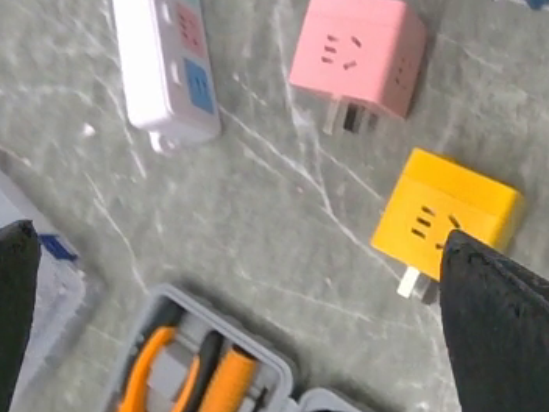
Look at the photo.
Which has the larger distance to the camera, pixel column 340, row 316 or pixel column 33, row 381?
Checking pixel column 340, row 316 against pixel column 33, row 381, the farther from the camera turns out to be pixel column 33, row 381.
Find which of pixel column 5, row 209 and pixel column 339, row 358 lies farther from the camera.
Of the two, pixel column 5, row 209 and pixel column 339, row 358, the farther is pixel column 5, row 209.
What's the as-the-crow-flies distance from pixel column 216, row 78 to pixel column 339, row 358?
The distance from pixel column 216, row 78 to pixel column 339, row 358 is 0.212 m.
what is distance of pixel column 216, row 78 to the camera
Seen from the camera, pixel column 216, row 78 lies at a depth of 0.484 m.
Let me know the depth of pixel column 376, row 167.
The range from the camera to pixel column 376, row 167 is 0.428 m.
What's the distance to pixel column 181, row 197 from the camera position?
Along the camera's viewing axis, pixel column 181, row 197 is 0.490 m out.
